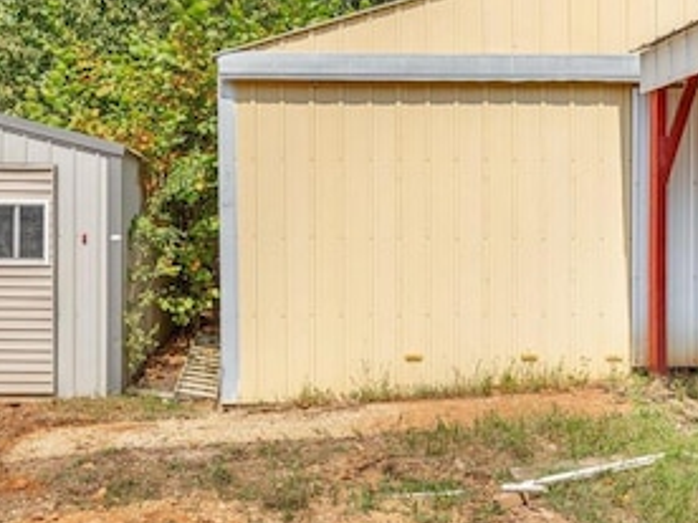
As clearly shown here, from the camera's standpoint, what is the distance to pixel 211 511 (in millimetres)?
3791

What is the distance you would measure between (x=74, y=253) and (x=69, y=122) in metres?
3.62

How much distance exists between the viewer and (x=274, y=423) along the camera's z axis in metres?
5.62

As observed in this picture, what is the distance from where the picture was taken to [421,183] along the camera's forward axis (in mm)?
6339

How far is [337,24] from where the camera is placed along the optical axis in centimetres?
621

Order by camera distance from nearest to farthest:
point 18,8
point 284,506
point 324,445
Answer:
point 284,506, point 324,445, point 18,8

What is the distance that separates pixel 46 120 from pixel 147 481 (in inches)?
269

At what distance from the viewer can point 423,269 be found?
635 centimetres

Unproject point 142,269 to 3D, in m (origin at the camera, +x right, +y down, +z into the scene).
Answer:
(-1.95, 0.07, 7.38)

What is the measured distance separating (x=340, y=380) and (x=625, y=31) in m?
3.59

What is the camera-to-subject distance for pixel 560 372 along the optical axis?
6.49 m

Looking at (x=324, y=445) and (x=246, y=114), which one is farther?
(x=246, y=114)

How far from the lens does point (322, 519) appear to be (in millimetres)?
3719

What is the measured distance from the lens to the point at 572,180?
659 cm

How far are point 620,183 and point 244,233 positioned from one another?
3.02 metres

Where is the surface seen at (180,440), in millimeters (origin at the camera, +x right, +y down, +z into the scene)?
(-1092, 1151, 5096)

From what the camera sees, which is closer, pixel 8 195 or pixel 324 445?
pixel 324 445

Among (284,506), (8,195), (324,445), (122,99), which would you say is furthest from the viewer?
(122,99)

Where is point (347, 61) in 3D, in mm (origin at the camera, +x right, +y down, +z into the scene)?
(-29, -1527, 6149)

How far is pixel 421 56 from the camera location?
6254 mm

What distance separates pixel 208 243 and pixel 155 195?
748mm

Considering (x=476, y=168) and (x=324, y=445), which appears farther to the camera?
(x=476, y=168)

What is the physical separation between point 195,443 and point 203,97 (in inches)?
192
